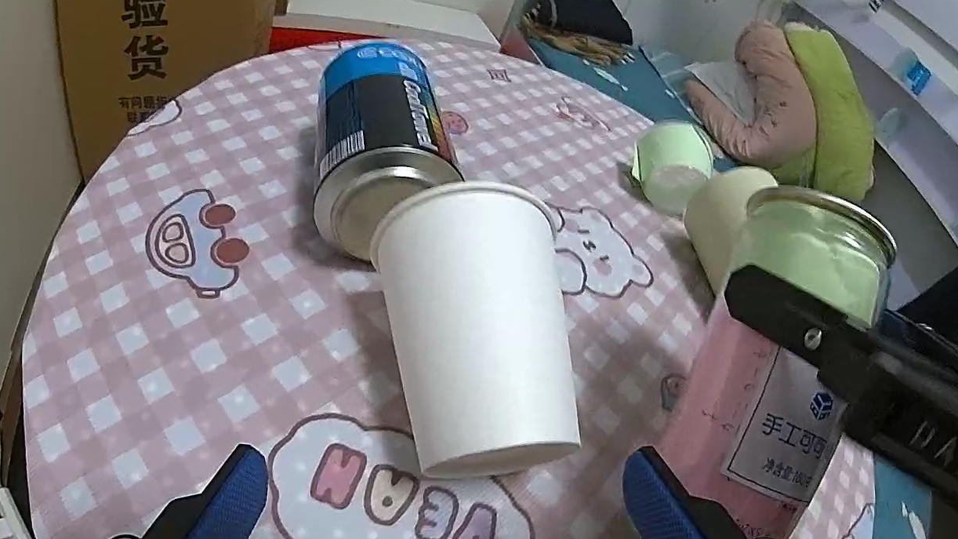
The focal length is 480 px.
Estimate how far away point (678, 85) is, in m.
1.433
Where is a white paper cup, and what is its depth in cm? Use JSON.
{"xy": [464, 260], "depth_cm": 15.0}
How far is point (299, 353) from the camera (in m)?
0.182
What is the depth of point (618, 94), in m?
1.212
